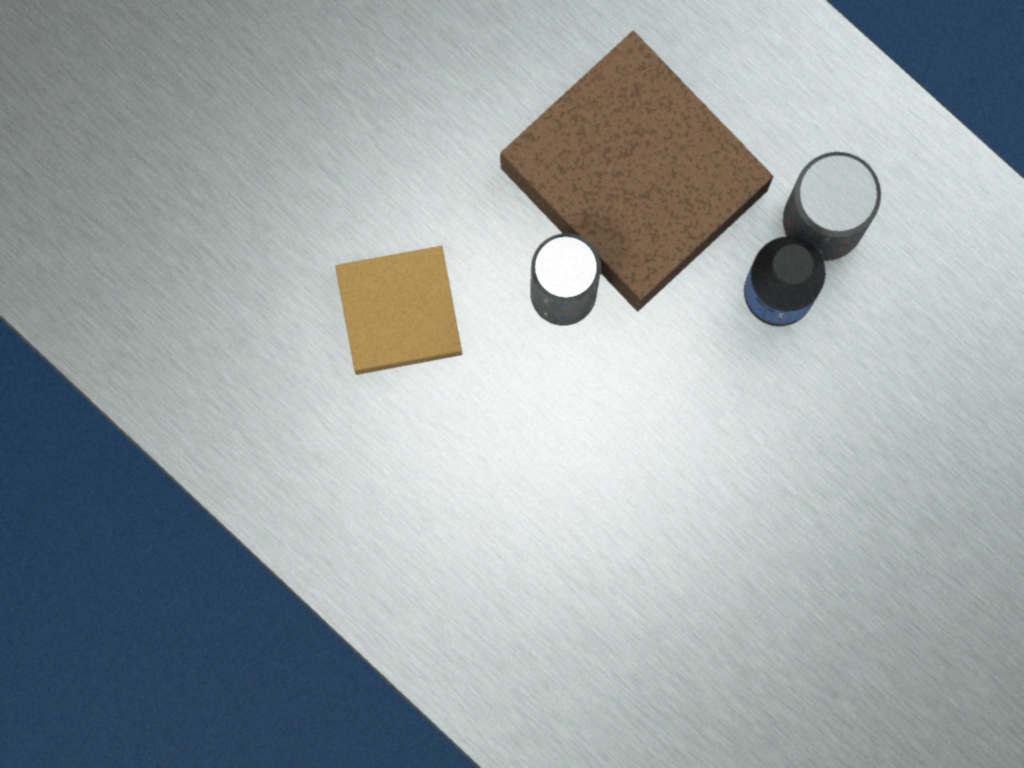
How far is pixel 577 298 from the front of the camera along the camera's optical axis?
251.5cm

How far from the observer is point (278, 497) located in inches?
103.48

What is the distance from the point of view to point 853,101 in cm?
266.8

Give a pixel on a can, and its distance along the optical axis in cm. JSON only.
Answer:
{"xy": [833, 203], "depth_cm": 253.4}

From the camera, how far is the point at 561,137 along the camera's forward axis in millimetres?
2596

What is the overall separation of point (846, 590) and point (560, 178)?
0.39 m

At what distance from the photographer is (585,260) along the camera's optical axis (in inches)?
99.06

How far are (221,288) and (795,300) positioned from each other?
1.506 feet

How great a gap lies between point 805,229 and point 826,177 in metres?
0.05

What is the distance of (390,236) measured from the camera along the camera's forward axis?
2654mm

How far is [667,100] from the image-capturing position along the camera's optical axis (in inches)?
102.34

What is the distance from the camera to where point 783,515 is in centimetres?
262.6

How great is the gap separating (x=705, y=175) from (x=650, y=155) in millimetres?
45

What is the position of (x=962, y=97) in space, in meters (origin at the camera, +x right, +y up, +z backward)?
(0.477, 0.303, -3.533)

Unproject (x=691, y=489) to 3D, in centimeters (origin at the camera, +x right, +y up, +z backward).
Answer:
(14.1, -8.3, -262.9)
